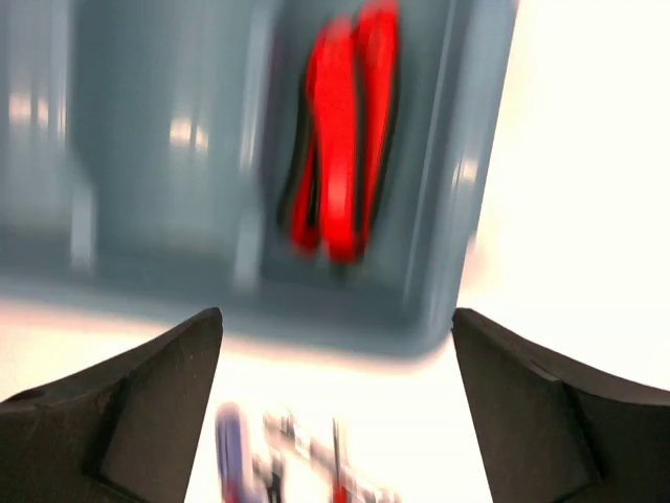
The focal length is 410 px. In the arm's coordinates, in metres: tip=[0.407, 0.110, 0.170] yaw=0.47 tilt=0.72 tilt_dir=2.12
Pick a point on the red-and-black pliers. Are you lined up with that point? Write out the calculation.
Red-and-black pliers: at (329, 204)
Going straight down, the gripper lands at: (351, 260)
Offset right in the picture ≈ -0.015 m
Offset up in the picture ≈ 0.040 m
Picture right, in the arm's axes = (cos(yaw), sin(yaw)) = (cos(0.47), sin(0.47)) = (0.892, 0.453)
Picture up, in the arm's axes = (-sin(yaw), cos(yaw)) = (-0.453, 0.892)
Move = offset right * picture right + offset up * picture up = -0.015 * (0.892, 0.453) + 0.040 * (-0.453, 0.892) = (-0.032, 0.029) m
Goal = tip + move = (0.407, 0.110) + (-0.032, 0.029) = (0.375, 0.139) m
Length of the move = sqrt((-0.032)^2 + 0.029^2) = 0.043 m
Lined up (within 0.02 m)? 0.043 >= 0.02, so no
